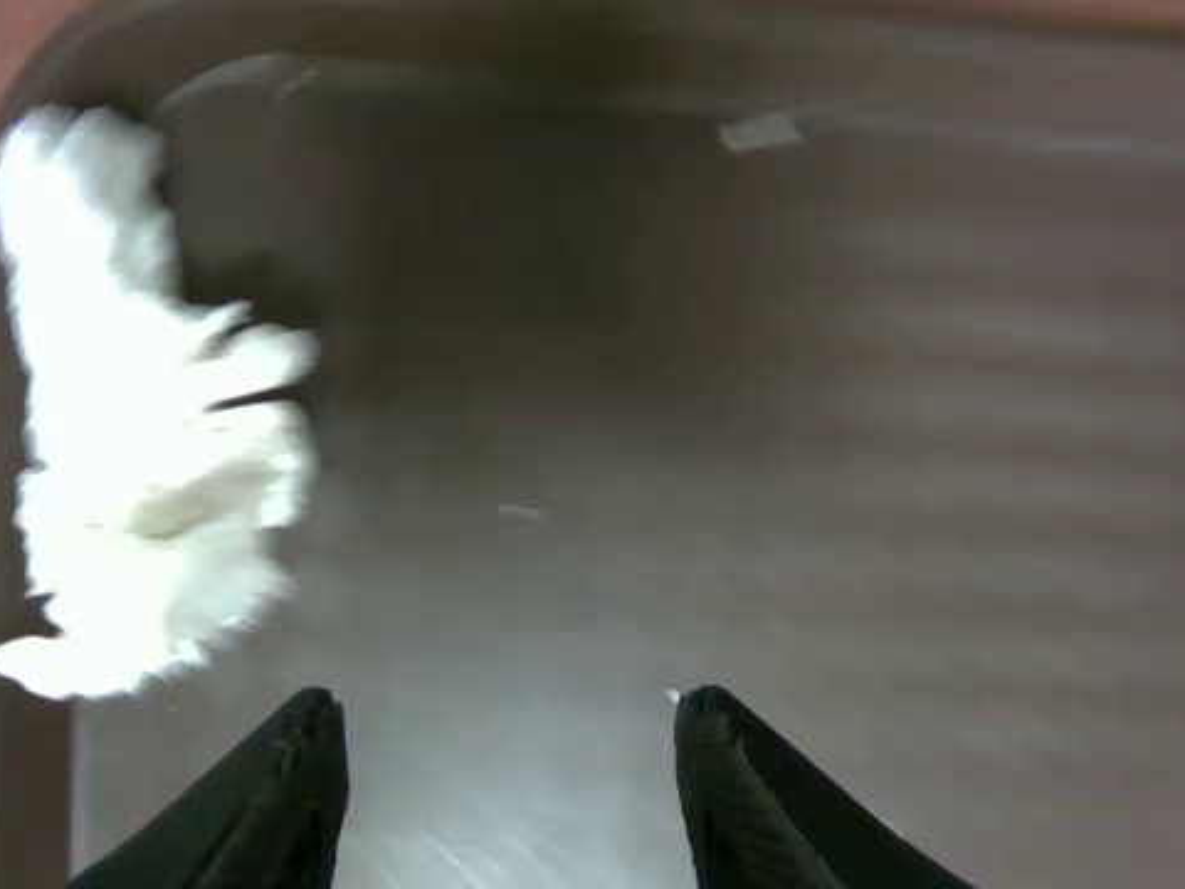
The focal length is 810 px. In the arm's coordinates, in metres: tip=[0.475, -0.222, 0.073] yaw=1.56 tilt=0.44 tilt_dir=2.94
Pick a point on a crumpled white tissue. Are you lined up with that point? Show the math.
Crumpled white tissue: at (141, 421)
Going straight down, the gripper lands at: (469, 602)
Error right in the picture ≈ -0.056 m
Error up in the picture ≈ 0.036 m
Picture right, in the arm's axes = (cos(yaw), sin(yaw)) = (cos(1.56), sin(1.56)) = (0.011, 1.000)
Picture up, in the arm's axes = (-sin(yaw), cos(yaw)) = (-1.000, 0.011)
Move = error right × picture right + error up × picture up = -0.056 × (0.011, 1.000) + 0.036 × (-1.000, 0.011) = (-0.037, -0.056) m
New position = tip + move = (0.475, -0.222) + (-0.037, -0.056) = (0.438, -0.278) m
Length of the move = √((-0.037)² + (-0.056)²) = 0.067 m
Lined up (within 0.02 m)? 0.067 ≥ 0.02, so no
